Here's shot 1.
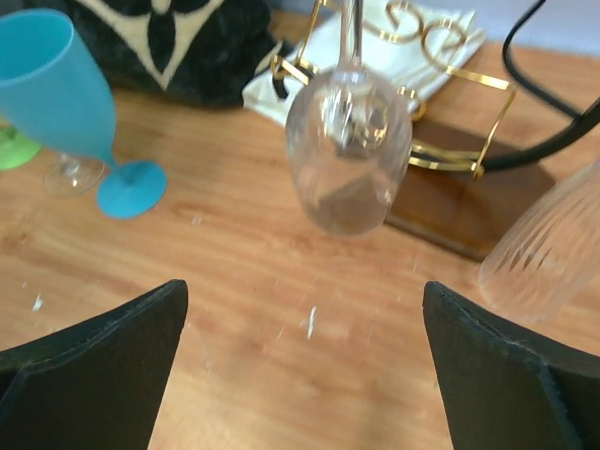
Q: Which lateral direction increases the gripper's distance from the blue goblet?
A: right
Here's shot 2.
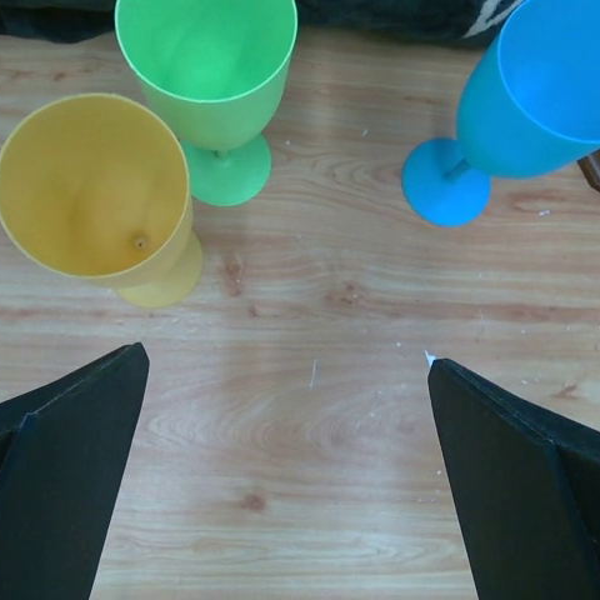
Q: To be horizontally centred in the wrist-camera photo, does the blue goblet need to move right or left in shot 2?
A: left
